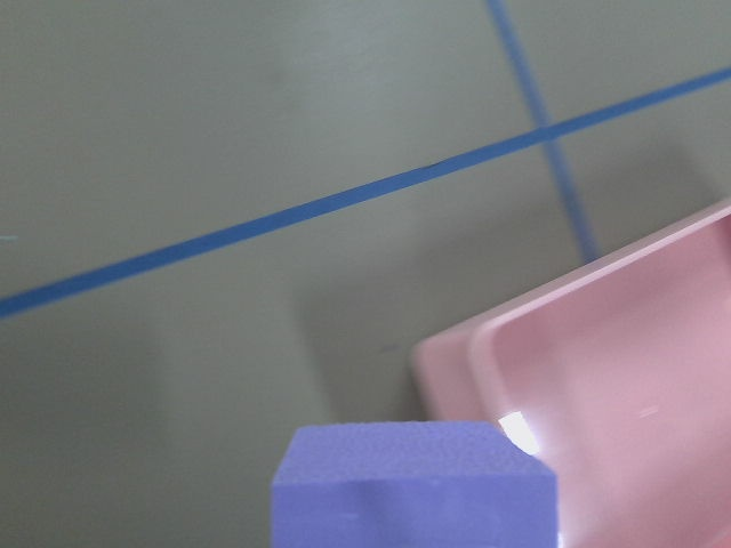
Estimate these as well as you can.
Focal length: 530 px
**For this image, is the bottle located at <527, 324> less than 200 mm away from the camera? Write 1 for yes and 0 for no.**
I can't see the bottle here.

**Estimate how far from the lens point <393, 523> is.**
108 mm, roughly.

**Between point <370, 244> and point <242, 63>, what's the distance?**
Looks like 144 mm.

